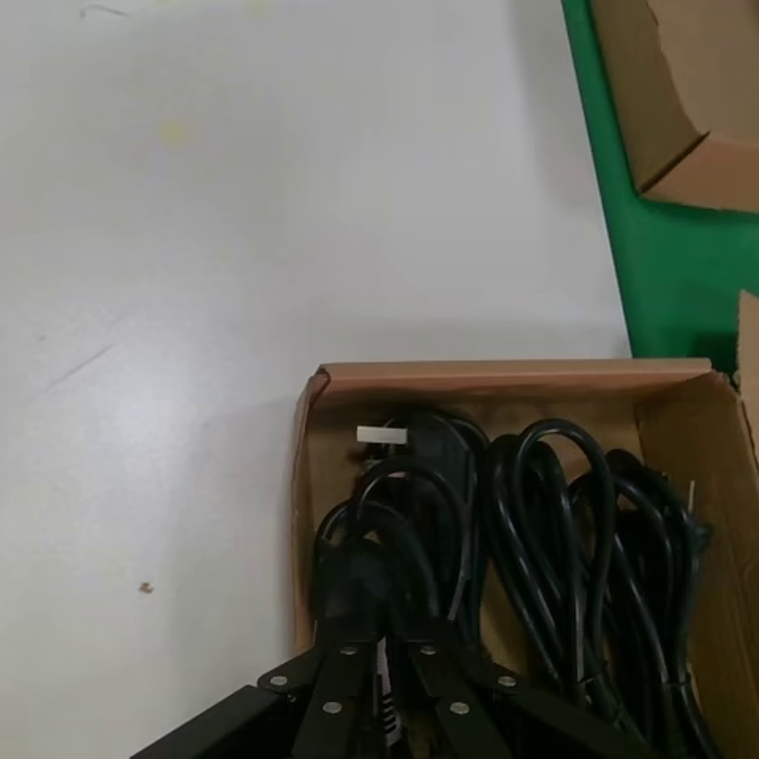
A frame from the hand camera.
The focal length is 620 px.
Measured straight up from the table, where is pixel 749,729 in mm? About 24 millimetres
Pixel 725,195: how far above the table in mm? About 18 millimetres
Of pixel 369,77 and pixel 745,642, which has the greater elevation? Pixel 745,642
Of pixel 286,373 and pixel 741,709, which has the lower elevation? Pixel 286,373
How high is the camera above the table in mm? About 270 millimetres
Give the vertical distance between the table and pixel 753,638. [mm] About 35 millimetres
